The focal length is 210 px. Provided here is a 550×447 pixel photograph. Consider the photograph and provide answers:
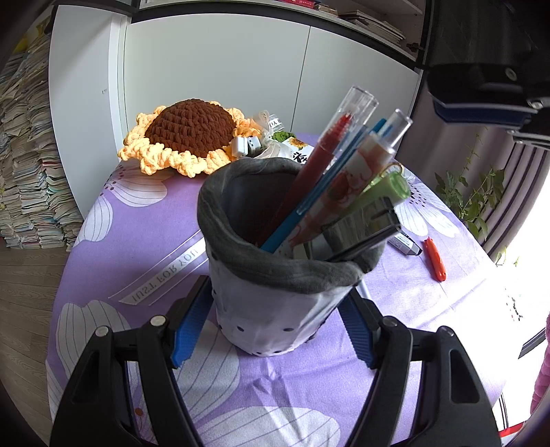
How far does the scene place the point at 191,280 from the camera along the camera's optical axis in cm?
14.9

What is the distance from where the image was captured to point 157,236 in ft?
0.574

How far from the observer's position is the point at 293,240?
8.6 cm

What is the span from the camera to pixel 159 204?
0.207m

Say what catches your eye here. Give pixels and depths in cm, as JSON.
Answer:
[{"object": "green highlighter", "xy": [382, 189], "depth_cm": 5.8}, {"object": "pen holder", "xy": [275, 268], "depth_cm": 5.1}, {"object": "blue pen", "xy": [309, 203], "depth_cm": 7.7}, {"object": "orange-patterned pen", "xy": [347, 186], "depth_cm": 6.5}, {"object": "table", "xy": [144, 227], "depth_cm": 18.0}, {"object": "red pen", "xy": [316, 162], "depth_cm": 7.9}]

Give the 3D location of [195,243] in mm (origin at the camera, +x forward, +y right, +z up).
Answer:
(177, -71, -17)

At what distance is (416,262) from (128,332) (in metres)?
0.259

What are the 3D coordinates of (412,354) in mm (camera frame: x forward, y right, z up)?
(59, 55, -52)

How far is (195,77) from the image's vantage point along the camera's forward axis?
438 millimetres

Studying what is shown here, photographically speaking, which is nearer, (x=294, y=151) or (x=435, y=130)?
(x=294, y=151)

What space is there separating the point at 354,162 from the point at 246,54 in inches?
23.16

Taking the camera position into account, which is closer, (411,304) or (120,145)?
(411,304)

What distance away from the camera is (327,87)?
558 mm

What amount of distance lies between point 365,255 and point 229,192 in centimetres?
5.8

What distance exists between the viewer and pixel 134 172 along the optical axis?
24.7 centimetres

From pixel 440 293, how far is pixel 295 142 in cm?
27.4

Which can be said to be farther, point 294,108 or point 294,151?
point 294,108

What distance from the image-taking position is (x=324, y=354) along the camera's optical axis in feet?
0.397
